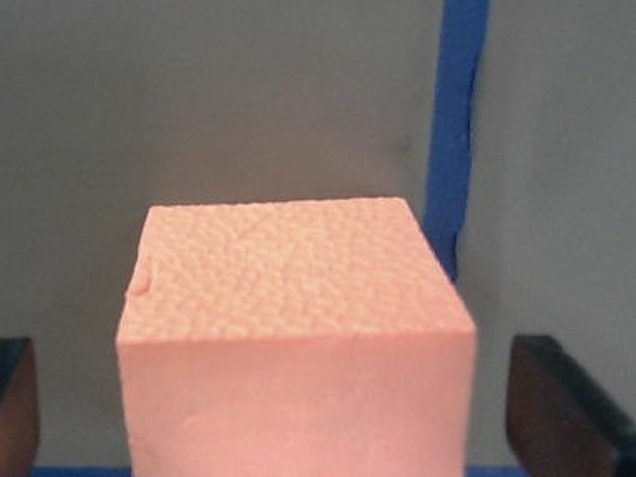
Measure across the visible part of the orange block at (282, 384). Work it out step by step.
Physical span: about 5.9 cm
Edges: (123, 384), (470, 384)
Apparent span = 470 - 123 = 347 px
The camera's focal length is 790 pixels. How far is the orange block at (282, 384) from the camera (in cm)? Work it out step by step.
Distance = focal length * physical span / apparent span = 790 * 5.9 / 347 = 13.4 cm
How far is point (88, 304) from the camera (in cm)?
19.4
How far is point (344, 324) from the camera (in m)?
0.133
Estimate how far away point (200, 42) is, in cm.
17.4
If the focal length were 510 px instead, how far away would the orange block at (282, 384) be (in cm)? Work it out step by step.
Distance = focal length * physical span / apparent span = 510 * 5.9 / 347 = 8.7 cm
